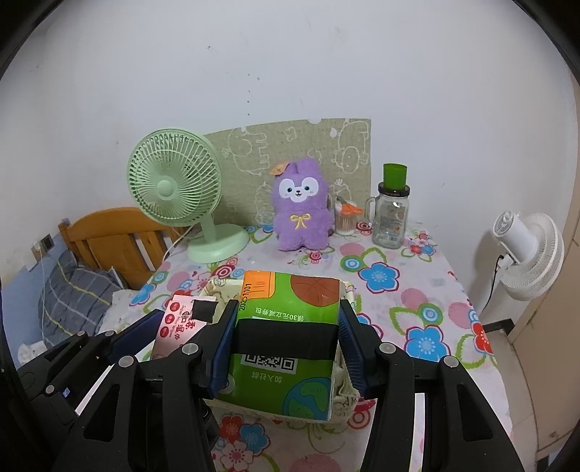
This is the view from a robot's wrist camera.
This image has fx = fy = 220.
Of the green lid and the purple plush toy, the smaller one in real life is the green lid.
Horizontally in the image, the purple plush toy is, relative to the green lid, to the left.
